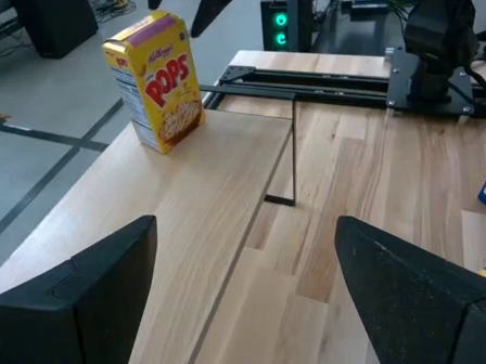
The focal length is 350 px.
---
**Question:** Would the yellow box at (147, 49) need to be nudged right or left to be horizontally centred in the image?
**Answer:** right

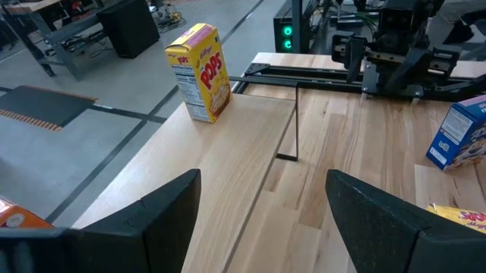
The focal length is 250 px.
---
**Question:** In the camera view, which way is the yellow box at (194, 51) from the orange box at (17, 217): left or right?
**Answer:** right

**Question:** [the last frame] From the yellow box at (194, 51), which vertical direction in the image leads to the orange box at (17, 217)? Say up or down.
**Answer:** down

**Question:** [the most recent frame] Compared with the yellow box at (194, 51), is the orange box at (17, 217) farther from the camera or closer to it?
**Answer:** closer

